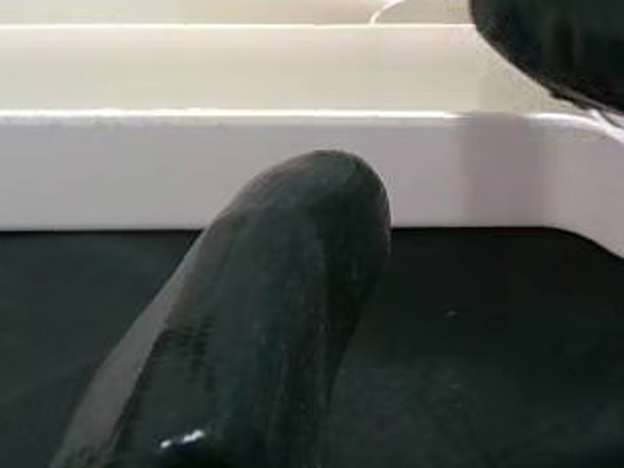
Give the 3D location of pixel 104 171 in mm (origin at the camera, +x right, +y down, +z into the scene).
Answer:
(-52, -16, 221)

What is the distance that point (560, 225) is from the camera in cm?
21.2

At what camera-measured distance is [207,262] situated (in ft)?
0.24

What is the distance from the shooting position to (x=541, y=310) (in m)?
0.20

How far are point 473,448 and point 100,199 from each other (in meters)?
0.12

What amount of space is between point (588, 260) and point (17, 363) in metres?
0.14

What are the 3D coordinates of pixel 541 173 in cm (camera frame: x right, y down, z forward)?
(5.8, -1.5, 20.2)

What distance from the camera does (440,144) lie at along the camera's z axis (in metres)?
0.20

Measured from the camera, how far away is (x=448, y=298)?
0.685 feet

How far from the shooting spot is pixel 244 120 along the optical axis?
0.20 metres

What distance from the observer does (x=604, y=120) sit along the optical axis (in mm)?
184

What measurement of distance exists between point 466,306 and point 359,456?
0.162 feet

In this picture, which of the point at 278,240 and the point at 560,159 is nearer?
the point at 278,240

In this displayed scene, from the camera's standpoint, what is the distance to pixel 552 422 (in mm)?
178

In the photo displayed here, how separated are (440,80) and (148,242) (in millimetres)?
91

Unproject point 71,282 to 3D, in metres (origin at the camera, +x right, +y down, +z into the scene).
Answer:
(-0.058, 0.011, 0.219)

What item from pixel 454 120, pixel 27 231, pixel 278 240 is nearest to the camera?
pixel 278 240

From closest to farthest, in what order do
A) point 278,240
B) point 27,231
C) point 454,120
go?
point 278,240, point 454,120, point 27,231

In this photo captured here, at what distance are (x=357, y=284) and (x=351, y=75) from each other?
146mm

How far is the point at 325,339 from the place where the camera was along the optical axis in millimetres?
80

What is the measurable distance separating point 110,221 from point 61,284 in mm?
20
